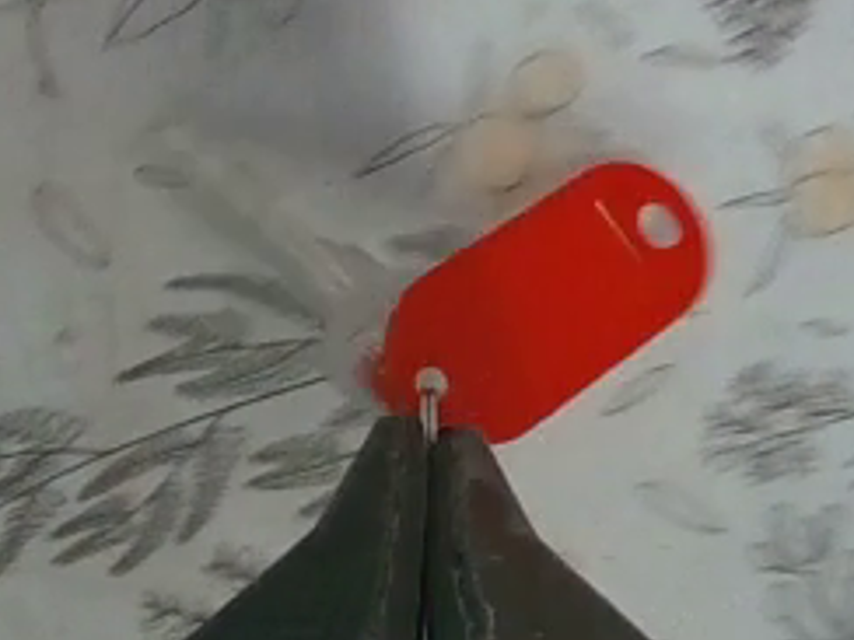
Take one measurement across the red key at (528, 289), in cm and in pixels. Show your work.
Real size ~ 2.5 cm
Endpoints: (490, 235), (593, 380)
Apparent size = sqrt((593 - 490)**2 + (380 - 235)**2) = 178 px
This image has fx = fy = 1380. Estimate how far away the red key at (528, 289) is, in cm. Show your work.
Depth = focal length * real size / apparent size = 1380 * 2.5 / 178 = 19.4 cm
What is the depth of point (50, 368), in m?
0.174
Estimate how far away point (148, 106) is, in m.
0.171
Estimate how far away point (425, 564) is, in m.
0.104
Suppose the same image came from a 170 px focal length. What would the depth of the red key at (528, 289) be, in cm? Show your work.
Depth = focal length * real size / apparent size = 170 * 2.5 / 178 = 2.4 cm
